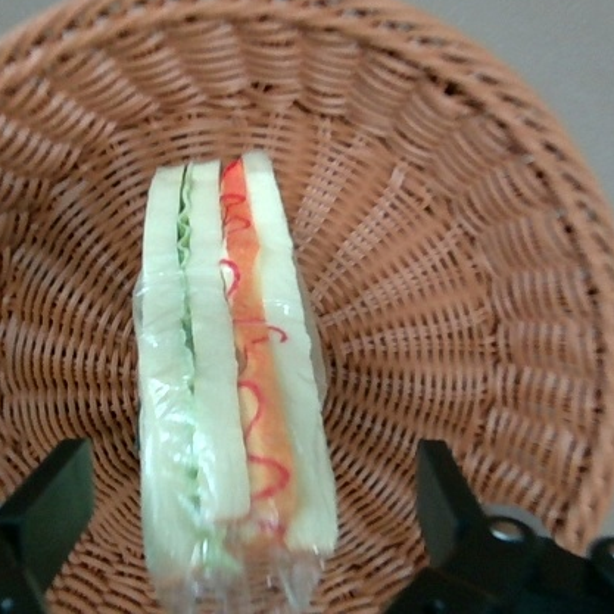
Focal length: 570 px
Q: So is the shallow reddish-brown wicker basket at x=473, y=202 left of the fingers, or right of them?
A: I'd say right.
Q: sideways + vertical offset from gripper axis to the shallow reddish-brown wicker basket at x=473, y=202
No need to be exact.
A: It's 3 inches to the right and 3 inches up.
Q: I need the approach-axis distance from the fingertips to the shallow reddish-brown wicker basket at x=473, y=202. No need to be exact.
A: 3 inches along the approach axis.
